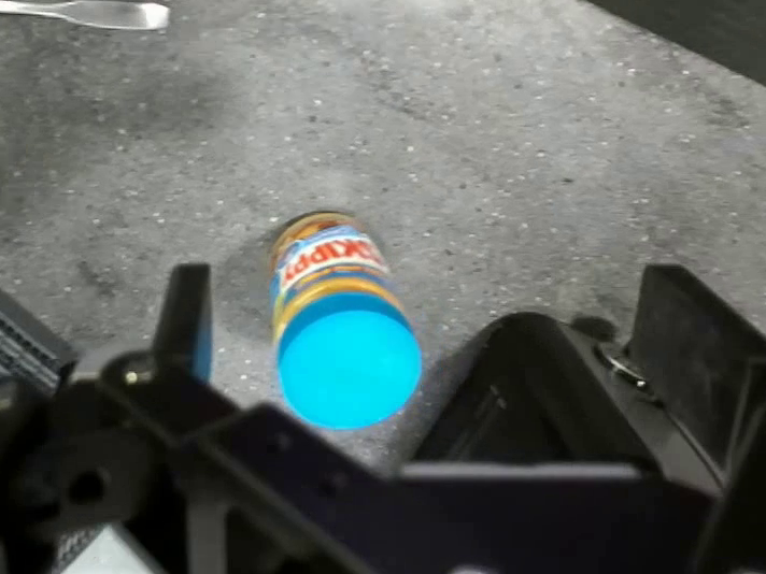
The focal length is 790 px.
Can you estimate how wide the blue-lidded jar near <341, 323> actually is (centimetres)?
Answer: Around 6.7 cm
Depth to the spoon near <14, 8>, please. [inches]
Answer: Around 17.9 in
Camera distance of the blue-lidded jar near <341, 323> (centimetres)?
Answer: Around 38.9 cm
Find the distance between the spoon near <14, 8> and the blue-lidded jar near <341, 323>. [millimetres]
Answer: Around 259 mm
